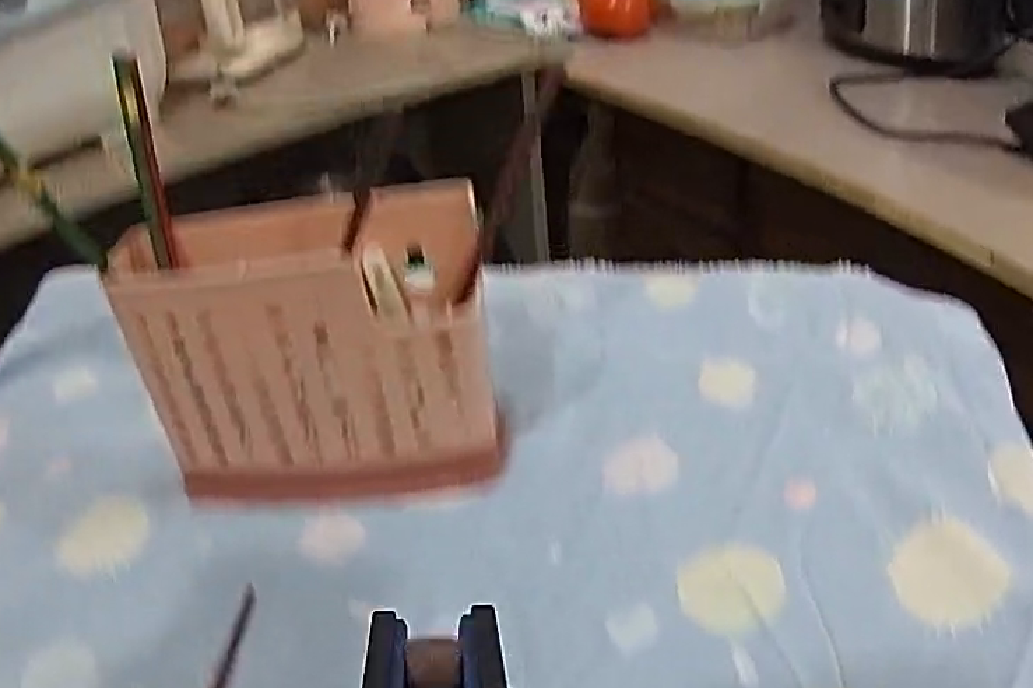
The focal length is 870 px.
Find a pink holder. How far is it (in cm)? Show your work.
Pixel: (285, 392)
Edges: (285, 202), (322, 500)
Span in pixels = sqrt((322 - 285)**2 + (500 - 202)**2) = 300 px
Physical span ~ 16.0 cm
Distance from the camera = focal length * physical span / span in pixels = 870 * 16.0 / 300 = 46.4 cm
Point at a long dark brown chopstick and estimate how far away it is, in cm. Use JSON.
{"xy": [222, 676], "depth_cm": 38.7}
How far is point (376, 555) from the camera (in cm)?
43.2
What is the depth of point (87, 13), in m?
0.758
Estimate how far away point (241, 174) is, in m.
1.005
